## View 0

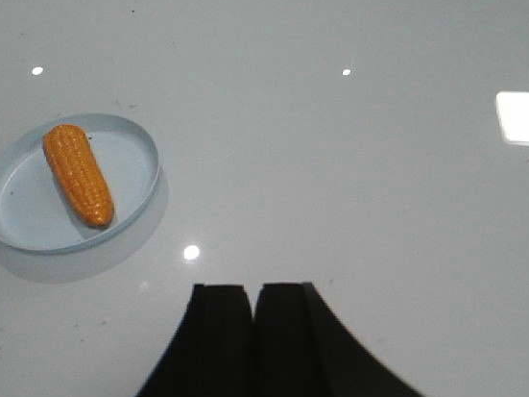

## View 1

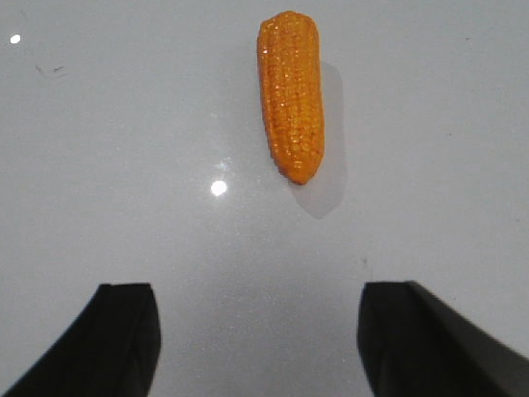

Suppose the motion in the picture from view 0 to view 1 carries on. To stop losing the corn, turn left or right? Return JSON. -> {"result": "right"}
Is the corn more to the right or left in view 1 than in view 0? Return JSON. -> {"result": "right"}
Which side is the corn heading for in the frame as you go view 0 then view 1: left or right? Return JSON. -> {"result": "right"}
